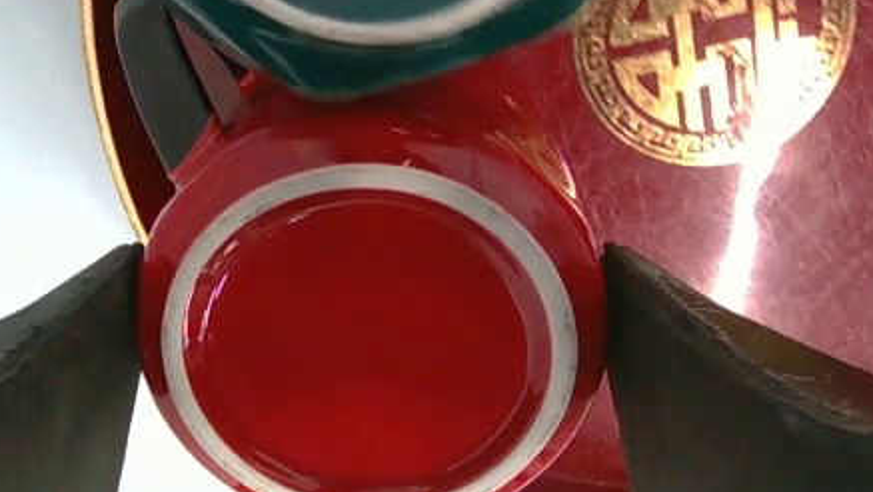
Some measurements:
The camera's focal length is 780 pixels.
To set a cup down right next to the red plate seen at [780, 97], which side of the image should it go on, left or right?
A) right
B) left

A

Splitting the image down the middle, would the left piece hold less or more of the red plate seen at [780, 97] than the right piece?
A) more
B) less

B

